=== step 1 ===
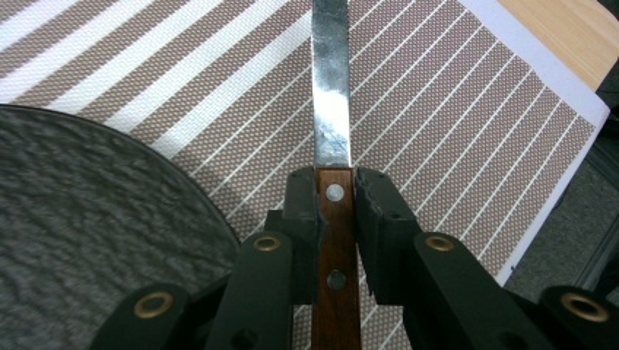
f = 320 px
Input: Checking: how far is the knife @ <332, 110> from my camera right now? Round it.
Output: around 9 centimeters
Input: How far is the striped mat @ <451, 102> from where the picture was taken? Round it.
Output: around 17 centimeters
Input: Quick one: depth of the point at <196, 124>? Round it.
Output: around 15 centimeters
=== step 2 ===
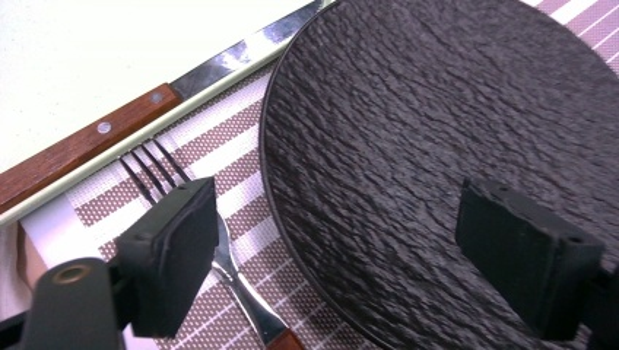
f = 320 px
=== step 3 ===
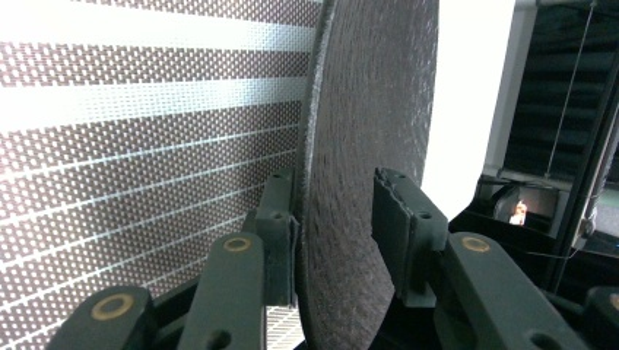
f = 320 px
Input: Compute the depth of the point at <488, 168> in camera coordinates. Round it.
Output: around 156 centimeters
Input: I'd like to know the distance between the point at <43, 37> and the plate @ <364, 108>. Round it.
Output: around 14 centimeters
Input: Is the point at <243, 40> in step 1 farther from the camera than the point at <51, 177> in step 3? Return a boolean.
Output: true
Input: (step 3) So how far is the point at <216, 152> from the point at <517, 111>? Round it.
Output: around 183 centimeters
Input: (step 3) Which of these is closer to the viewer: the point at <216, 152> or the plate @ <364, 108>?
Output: the point at <216, 152>
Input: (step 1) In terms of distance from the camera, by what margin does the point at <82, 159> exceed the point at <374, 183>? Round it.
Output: around 3 centimeters
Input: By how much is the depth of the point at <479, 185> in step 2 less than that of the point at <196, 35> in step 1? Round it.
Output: 7 centimeters
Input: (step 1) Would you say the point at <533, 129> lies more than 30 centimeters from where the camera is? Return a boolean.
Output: false
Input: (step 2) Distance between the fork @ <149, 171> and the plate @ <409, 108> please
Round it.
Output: around 14 centimeters
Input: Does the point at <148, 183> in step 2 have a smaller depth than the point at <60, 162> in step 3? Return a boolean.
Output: false
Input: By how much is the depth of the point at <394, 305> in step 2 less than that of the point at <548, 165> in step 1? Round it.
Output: 4 centimeters
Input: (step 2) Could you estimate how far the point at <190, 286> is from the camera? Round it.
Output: around 8 centimeters
